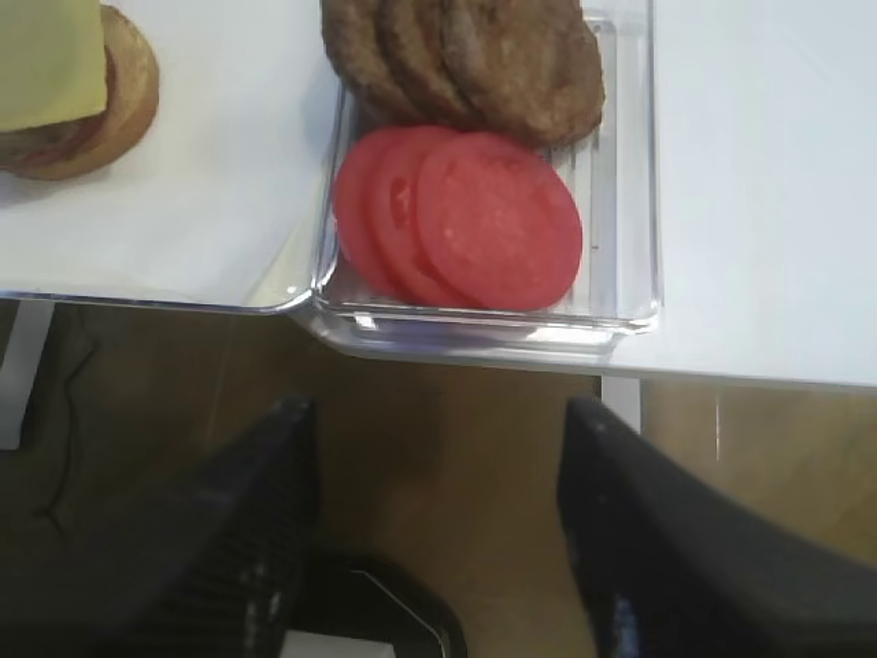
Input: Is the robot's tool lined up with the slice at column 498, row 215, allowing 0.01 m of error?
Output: no
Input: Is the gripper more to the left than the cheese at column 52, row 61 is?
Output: no
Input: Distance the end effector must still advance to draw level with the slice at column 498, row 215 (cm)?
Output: approx. 17.3 cm
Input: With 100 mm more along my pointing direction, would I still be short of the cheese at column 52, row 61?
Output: yes
